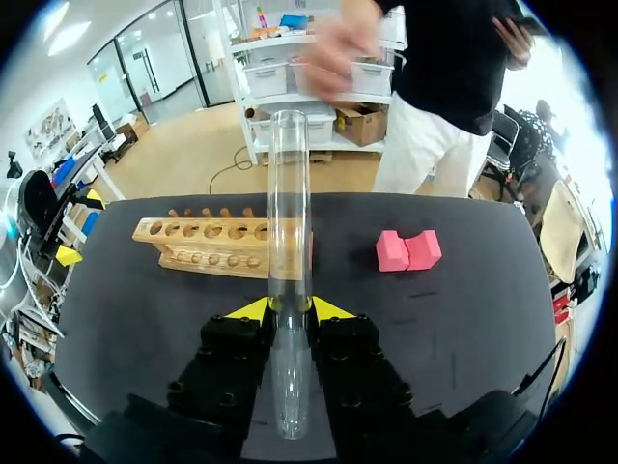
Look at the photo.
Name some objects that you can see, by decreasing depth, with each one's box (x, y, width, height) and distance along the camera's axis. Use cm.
1. white storage shelf: [253, 132, 131, 21], 146.6 cm
2. white plastic bin: [250, 102, 86, 44], 129.4 cm
3. cardboard box: [335, 104, 51, 43], 126.4 cm
4. white plastic bin: [244, 60, 44, 38], 104.3 cm
5. white plastic bin: [351, 62, 43, 34], 100.1 cm
6. pink block: [404, 230, 38, 41], 22.8 cm
7. pink block: [376, 230, 33, 42], 22.7 cm
8. wooden test tube rack: [132, 217, 170, 62], 19.9 cm

